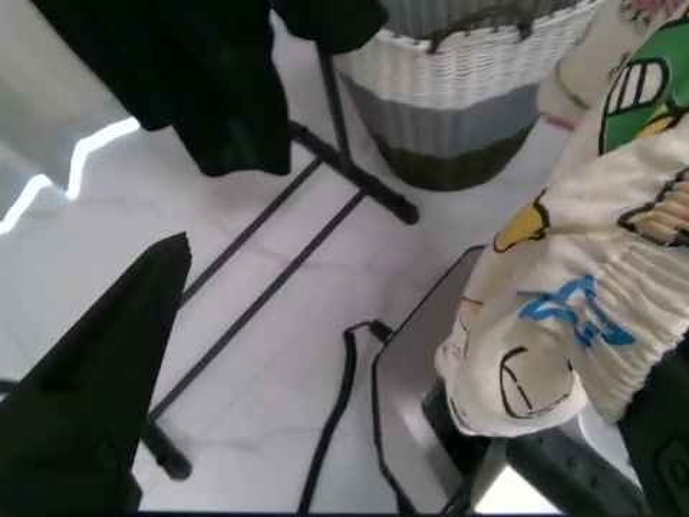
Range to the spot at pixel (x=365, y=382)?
0.938 metres.
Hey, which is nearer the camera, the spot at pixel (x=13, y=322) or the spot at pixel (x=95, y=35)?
The spot at pixel (x=95, y=35).
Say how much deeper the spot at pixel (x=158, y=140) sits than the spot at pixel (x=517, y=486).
0.791 metres.
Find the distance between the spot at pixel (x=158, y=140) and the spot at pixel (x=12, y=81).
0.334 metres.
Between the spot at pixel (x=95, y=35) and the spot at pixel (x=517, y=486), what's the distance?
0.665 metres.
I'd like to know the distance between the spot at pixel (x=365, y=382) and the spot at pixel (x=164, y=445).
0.411 metres.
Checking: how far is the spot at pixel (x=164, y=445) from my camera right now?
0.895 metres.
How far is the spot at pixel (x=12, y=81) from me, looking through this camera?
0.948 metres.
